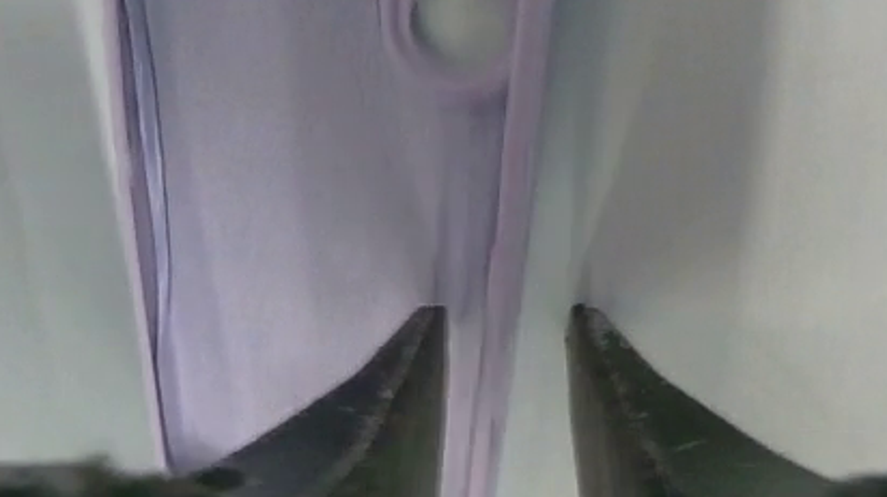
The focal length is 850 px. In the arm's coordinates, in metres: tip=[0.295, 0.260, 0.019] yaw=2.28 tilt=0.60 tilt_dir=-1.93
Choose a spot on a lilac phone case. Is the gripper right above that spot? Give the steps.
Lilac phone case: pixel (334, 181)
Where the gripper would land: (515, 315)
Offset right in the image ≈ -0.034 m
Offset up in the image ≈ 0.022 m
Image right, in the arm's axes = (cos(yaw), sin(yaw)) = (cos(2.28), sin(2.28)) = (-0.651, 0.759)
Image up, in the arm's axes = (-sin(yaw), cos(yaw)) = (-0.759, -0.651)
Move = offset right × image right + offset up × image up = -0.034 × (-0.651, 0.759) + 0.022 × (-0.759, -0.651) = (0.005, -0.040) m
Target = tip + move = (0.295, 0.260) + (0.005, -0.040) = (0.300, 0.220) m
Length of the move = √(0.005² + (-0.040)²) = 0.040 m
Lined up (within 0.02 m)? 0.040 ≥ 0.02, so no
